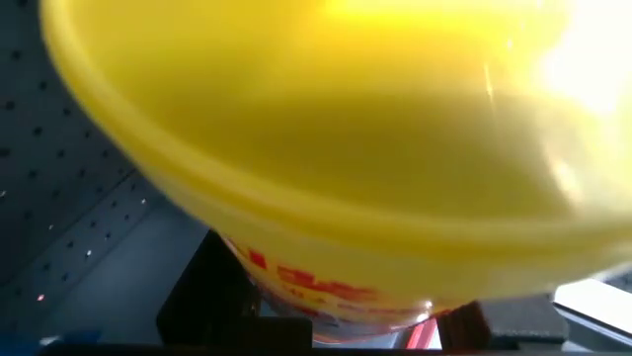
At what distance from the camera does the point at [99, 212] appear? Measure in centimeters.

About 29.0 cm.

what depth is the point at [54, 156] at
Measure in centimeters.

About 24.4 cm.

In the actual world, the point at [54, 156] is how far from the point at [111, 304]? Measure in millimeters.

About 133 mm.

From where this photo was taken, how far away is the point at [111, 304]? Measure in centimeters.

About 28.1 cm.

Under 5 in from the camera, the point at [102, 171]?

No.

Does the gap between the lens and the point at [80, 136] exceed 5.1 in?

Yes.

